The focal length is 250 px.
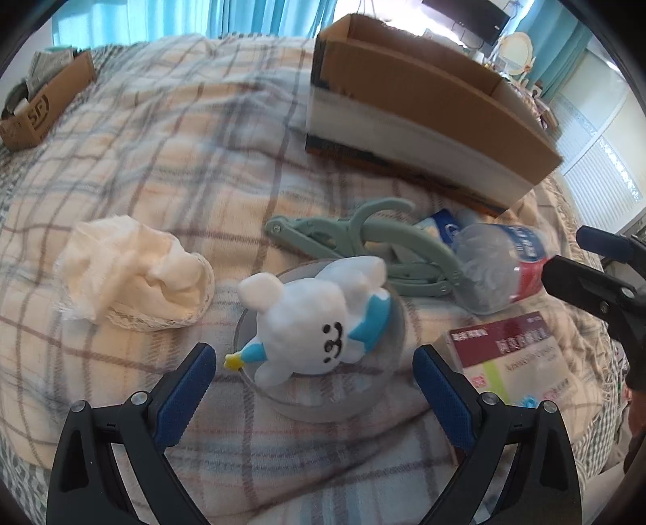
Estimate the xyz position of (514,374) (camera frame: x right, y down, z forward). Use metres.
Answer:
(0.113, 0.055, 0.097)

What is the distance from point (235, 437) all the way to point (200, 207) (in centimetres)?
13.7

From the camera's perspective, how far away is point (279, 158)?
0.611ft

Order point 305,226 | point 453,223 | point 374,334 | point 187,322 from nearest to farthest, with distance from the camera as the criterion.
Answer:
1. point 374,334
2. point 187,322
3. point 305,226
4. point 453,223

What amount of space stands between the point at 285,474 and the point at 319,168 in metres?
0.218

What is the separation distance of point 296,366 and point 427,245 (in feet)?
0.321

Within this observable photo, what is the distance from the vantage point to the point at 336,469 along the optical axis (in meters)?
0.098

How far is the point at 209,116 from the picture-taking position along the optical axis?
0.178 meters

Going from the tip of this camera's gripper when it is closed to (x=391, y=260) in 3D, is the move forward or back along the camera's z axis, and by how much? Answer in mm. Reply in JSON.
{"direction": "forward", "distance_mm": 23}

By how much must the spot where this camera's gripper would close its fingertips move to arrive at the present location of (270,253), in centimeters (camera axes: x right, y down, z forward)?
(-2.7, -4.9, 2.4)

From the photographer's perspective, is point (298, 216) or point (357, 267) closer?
point (357, 267)

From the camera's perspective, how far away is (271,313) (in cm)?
9.0

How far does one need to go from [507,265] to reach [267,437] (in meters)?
0.162

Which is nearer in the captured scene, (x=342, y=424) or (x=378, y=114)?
(x=342, y=424)

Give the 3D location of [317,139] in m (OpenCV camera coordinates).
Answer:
(0.004, -0.114, 0.185)

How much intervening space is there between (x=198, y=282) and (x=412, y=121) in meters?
0.173

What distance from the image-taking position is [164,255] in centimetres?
11.5

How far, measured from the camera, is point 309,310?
3.51 inches

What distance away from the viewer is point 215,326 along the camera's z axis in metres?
0.128

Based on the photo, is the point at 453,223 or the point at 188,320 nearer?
the point at 188,320

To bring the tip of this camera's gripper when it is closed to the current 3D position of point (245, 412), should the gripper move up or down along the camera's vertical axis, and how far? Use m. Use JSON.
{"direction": "down", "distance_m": 0.035}

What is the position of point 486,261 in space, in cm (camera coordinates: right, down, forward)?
(10.3, -0.9, 12.2)

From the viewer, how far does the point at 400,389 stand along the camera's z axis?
119 millimetres

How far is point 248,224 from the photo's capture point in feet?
0.495

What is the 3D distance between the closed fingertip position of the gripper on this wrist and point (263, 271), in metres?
0.054

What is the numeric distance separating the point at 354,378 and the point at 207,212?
13.0 centimetres

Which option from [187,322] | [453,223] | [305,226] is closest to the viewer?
[187,322]
